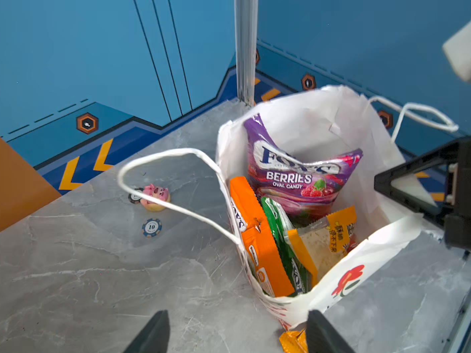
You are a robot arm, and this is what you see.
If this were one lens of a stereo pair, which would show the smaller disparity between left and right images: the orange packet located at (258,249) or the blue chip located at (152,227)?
the blue chip
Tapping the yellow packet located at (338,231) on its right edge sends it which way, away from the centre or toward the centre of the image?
toward the centre
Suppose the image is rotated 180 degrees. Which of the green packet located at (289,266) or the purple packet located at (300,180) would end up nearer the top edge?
the green packet
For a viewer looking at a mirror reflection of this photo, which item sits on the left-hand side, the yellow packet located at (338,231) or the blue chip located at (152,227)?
the yellow packet
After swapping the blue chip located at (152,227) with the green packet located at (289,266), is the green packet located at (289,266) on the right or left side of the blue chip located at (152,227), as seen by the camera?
left
